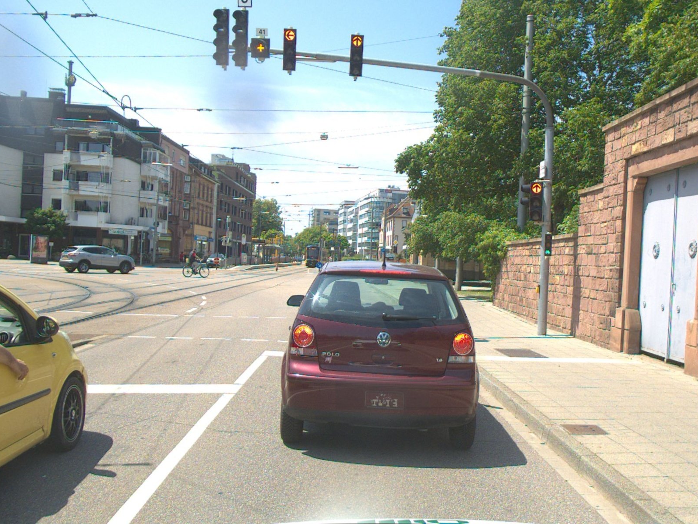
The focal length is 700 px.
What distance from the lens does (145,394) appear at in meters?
7.52

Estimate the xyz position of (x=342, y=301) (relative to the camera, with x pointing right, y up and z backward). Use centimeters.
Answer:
(-6, -31, -581)

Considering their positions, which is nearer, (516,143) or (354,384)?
(354,384)

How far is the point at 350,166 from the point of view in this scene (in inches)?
2306

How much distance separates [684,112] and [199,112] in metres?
14.9

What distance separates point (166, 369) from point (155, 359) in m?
1.01

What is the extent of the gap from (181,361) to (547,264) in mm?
10320

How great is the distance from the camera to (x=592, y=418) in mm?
6620

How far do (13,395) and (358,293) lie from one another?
256 centimetres

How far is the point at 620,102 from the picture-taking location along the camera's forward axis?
78.4 feet

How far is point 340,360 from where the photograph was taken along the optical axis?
5.38 metres

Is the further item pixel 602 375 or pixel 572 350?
pixel 572 350

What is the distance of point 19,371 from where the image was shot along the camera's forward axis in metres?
4.46

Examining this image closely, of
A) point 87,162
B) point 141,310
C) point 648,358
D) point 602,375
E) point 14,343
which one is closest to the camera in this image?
point 14,343

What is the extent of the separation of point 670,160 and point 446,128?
16368 mm

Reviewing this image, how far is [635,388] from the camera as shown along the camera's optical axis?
813 cm

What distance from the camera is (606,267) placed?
42.3 feet

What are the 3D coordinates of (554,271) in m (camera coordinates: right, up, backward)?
(4.89, -0.22, -16.56)

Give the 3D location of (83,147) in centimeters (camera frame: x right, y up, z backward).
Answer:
(-2755, 1137, -7430)

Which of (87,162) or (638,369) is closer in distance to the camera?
(638,369)

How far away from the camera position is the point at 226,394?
7.54 m

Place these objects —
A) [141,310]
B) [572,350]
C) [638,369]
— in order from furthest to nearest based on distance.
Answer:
[141,310] > [572,350] > [638,369]

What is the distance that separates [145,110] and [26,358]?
1739 centimetres
